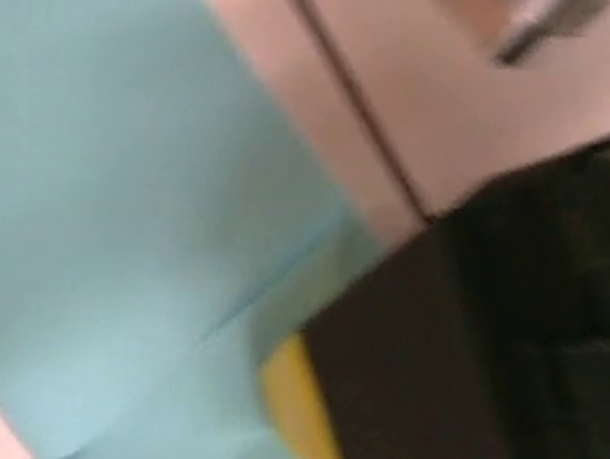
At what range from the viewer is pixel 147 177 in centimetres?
21.2

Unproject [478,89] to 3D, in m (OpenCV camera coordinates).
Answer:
(0.047, -0.038, 0.250)

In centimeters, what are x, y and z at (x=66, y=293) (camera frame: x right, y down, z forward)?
(-5.2, 1.4, 20.0)

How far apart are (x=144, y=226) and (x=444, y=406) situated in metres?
0.085

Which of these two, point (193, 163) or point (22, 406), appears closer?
point (22, 406)

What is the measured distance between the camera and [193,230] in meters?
0.213

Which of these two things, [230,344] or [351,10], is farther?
[351,10]

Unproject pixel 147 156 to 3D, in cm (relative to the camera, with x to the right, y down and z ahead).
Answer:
(-3.7, -1.7, 21.3)

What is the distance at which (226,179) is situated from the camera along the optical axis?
0.718ft

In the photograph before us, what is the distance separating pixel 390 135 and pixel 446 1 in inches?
3.06

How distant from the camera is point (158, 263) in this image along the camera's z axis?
0.685 feet

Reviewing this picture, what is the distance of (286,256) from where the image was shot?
0.722 ft

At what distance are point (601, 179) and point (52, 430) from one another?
12.7 centimetres

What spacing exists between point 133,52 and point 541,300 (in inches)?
4.54

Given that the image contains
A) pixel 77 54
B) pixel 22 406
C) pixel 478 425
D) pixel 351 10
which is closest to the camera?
pixel 478 425

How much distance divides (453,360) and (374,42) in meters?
0.111

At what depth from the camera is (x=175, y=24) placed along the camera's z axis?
8.78 inches

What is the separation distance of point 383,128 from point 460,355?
0.307ft

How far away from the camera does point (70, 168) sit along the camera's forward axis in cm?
20.7

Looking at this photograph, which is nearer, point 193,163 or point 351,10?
point 193,163

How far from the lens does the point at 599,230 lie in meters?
0.123

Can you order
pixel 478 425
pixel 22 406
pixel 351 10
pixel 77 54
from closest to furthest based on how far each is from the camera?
pixel 478 425
pixel 22 406
pixel 77 54
pixel 351 10

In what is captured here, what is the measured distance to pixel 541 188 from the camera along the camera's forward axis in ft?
0.499
